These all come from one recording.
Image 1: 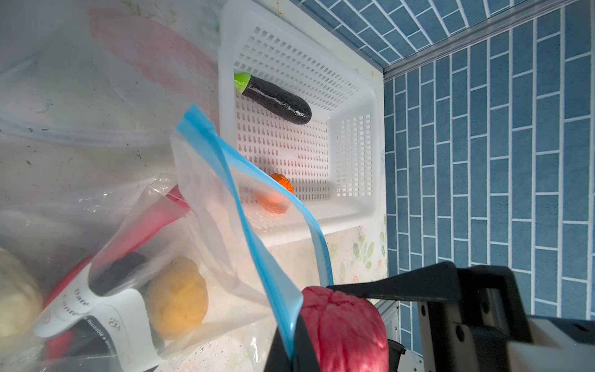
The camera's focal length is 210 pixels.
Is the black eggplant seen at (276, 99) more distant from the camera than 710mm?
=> no
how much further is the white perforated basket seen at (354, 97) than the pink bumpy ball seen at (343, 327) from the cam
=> about 334mm
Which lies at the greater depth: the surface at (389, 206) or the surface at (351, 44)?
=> the surface at (389, 206)
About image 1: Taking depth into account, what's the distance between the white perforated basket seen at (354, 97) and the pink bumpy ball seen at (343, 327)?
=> about 441mm
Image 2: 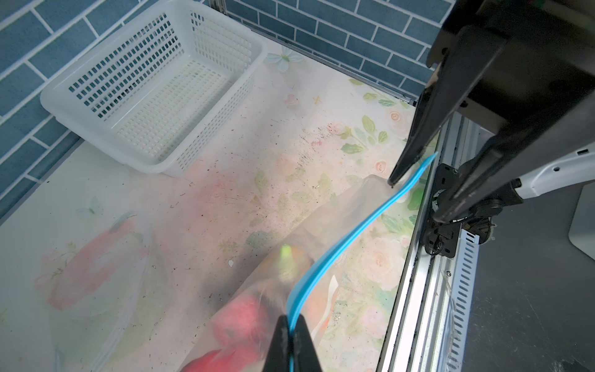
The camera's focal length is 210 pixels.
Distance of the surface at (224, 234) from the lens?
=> about 406mm
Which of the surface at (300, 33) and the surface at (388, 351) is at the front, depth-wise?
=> the surface at (388, 351)
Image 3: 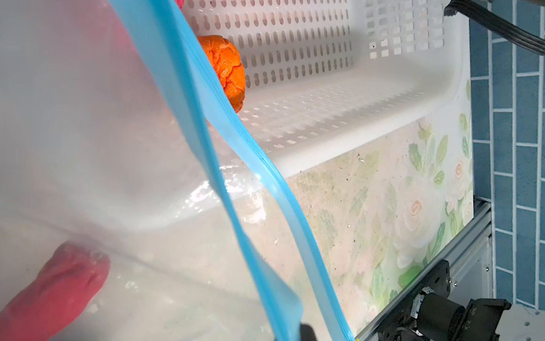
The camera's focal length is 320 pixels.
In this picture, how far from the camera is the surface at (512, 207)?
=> about 644mm
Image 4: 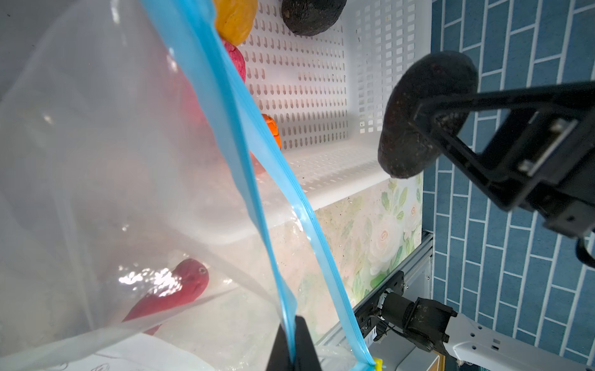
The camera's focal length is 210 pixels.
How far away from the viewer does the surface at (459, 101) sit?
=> about 128mm
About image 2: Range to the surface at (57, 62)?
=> about 381mm
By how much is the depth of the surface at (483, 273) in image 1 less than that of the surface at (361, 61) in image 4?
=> 219mm
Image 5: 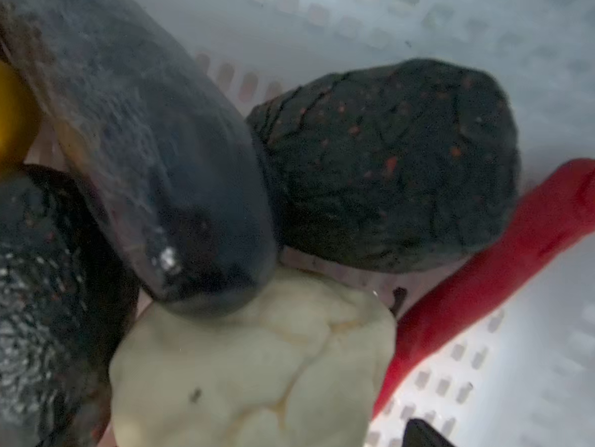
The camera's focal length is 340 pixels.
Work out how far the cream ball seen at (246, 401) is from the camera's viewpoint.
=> about 74mm
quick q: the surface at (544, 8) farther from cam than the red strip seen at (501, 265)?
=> no
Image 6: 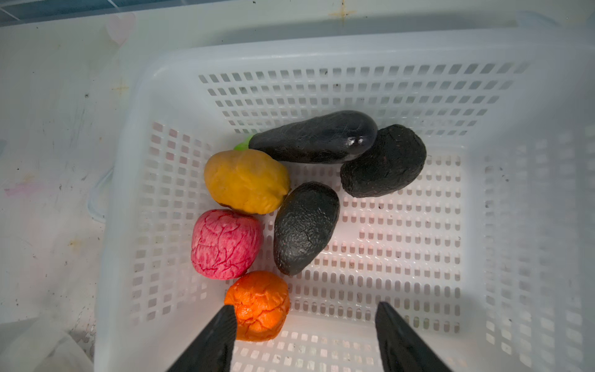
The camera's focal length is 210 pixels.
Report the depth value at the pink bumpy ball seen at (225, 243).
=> about 188mm
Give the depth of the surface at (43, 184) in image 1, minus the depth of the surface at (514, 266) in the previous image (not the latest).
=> 65mm
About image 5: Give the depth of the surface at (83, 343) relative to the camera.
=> about 73mm
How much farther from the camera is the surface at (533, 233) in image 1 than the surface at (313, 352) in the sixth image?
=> 327mm
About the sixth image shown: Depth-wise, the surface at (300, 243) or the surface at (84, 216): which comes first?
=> the surface at (300, 243)
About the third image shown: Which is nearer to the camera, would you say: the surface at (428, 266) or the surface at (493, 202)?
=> the surface at (428, 266)
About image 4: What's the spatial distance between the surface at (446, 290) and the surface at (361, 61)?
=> about 747mm
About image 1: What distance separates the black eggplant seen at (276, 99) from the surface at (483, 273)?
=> about 333mm
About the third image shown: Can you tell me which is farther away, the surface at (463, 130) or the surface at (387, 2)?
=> the surface at (463, 130)
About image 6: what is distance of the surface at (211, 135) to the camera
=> about 235mm
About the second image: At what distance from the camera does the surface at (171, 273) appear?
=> about 377mm
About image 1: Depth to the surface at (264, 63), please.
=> about 306mm
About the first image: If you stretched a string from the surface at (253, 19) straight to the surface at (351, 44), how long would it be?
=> about 471mm
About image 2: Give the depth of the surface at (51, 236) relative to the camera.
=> about 381mm
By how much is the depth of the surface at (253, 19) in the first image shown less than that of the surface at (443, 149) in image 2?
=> 276mm
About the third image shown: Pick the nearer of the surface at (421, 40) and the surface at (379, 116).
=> the surface at (379, 116)
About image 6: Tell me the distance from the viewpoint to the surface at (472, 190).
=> about 218mm
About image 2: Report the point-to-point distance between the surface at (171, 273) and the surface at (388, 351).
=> about 409mm
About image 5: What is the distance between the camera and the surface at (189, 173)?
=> about 64mm
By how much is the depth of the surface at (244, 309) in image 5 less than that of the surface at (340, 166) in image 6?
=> 165mm
